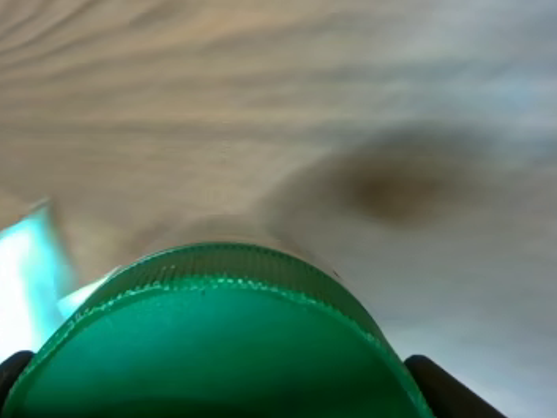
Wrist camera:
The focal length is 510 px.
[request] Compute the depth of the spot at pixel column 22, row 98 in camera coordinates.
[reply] 11.0 in
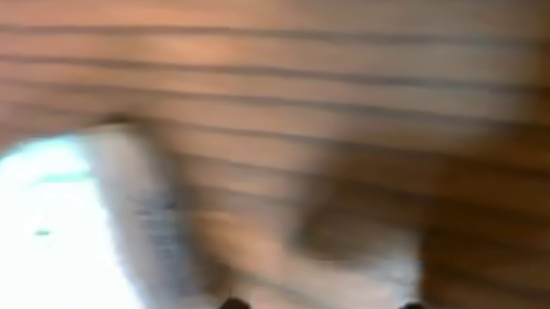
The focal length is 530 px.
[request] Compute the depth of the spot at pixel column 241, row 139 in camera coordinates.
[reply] 4.2 in
